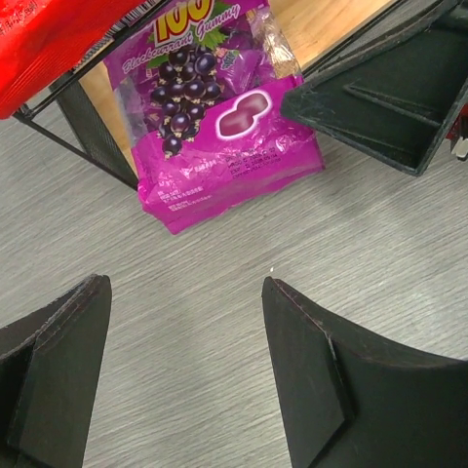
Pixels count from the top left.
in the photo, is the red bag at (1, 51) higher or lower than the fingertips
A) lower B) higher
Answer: B)
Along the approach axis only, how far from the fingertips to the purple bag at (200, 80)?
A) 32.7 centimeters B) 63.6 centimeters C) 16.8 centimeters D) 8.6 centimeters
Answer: C)
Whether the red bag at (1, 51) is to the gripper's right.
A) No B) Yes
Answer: A)
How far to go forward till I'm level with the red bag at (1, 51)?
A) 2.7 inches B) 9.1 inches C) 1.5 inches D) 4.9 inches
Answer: A)
